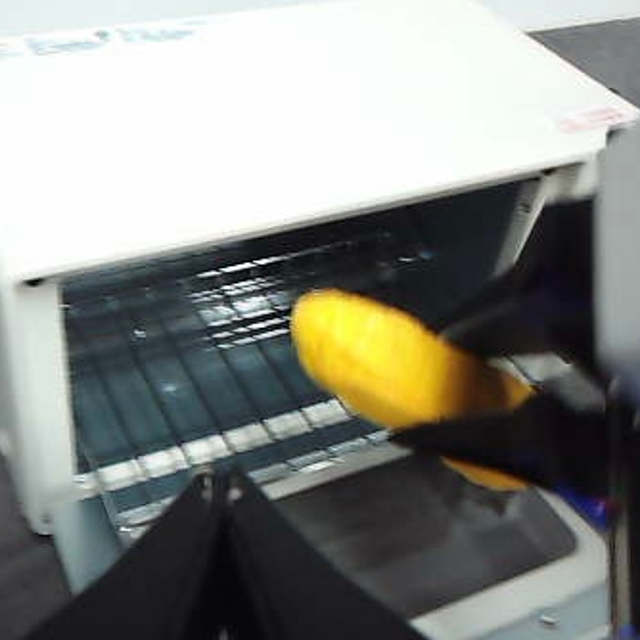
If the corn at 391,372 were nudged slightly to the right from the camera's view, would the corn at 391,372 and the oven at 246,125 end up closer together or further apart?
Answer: further apart
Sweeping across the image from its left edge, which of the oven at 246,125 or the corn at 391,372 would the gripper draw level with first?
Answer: the oven
